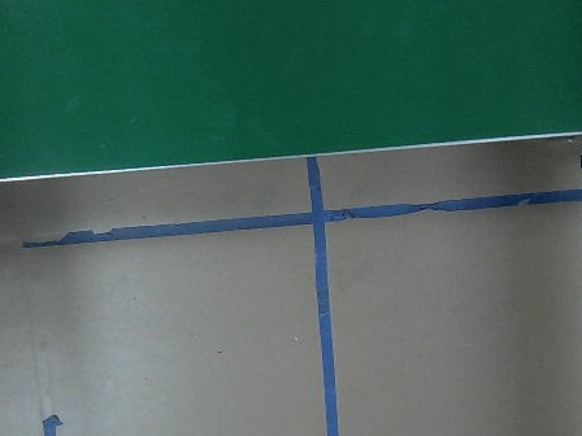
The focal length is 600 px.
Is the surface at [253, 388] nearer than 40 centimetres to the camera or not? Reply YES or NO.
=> NO
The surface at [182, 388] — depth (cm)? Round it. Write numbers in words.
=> Fifty-two centimetres
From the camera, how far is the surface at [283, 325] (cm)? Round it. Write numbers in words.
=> Fifty-two centimetres
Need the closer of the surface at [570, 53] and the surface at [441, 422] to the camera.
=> The surface at [570, 53]
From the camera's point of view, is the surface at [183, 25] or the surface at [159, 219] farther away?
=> The surface at [159, 219]
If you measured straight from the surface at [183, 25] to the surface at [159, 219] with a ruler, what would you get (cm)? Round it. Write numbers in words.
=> Sixteen centimetres
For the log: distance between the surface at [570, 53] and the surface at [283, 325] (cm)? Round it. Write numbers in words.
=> Thirty-one centimetres
